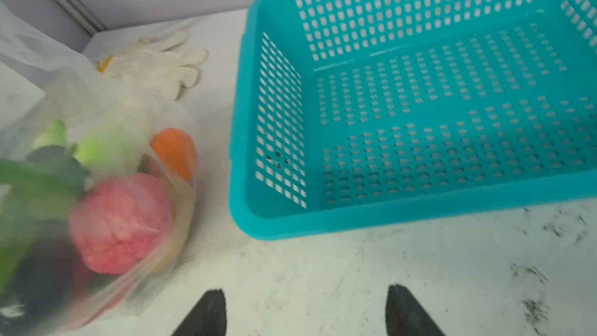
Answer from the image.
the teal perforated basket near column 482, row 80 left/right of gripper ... Right.
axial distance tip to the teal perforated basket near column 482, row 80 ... 24.1 cm.
